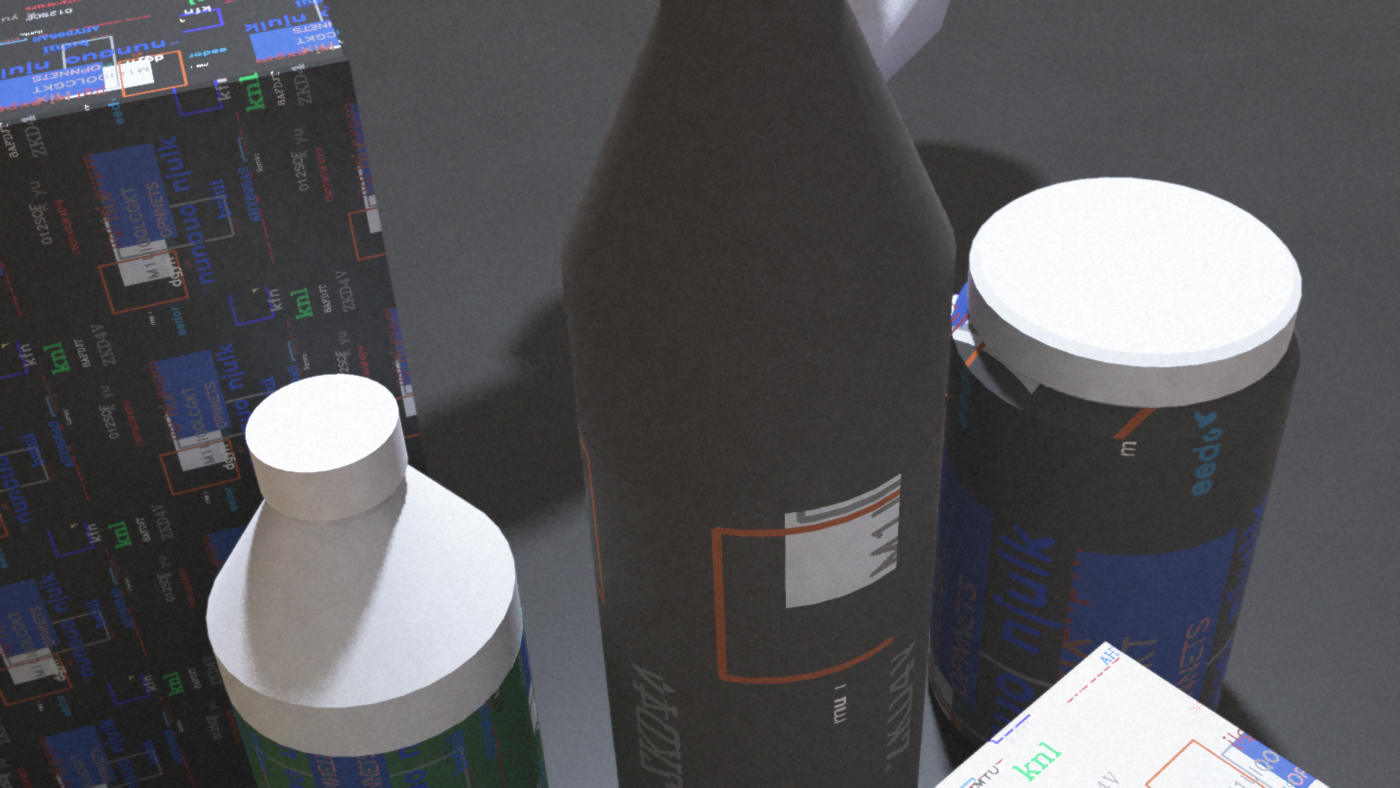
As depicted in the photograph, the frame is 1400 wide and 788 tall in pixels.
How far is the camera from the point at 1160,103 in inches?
28.44

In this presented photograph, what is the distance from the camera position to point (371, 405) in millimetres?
334

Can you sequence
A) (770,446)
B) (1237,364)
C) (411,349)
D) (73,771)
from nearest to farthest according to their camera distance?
(770,446) → (1237,364) → (73,771) → (411,349)

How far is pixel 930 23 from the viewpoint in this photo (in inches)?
20.96

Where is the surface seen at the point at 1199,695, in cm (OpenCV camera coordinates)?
(12.9, 7.8, 42.8)

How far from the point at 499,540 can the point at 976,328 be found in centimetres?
11.9

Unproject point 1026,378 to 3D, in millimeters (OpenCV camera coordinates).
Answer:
(73, -3, 373)

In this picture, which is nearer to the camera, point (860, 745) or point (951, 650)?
point (860, 745)

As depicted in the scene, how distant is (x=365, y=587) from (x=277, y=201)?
0.084 meters

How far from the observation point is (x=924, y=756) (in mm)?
455

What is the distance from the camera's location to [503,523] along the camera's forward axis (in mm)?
533

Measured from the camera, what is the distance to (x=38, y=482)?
37.3 cm

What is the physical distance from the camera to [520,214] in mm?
673

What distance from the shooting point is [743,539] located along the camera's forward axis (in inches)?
12.51

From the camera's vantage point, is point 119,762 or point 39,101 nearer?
point 39,101

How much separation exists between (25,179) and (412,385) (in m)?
0.265

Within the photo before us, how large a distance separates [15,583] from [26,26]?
128 millimetres
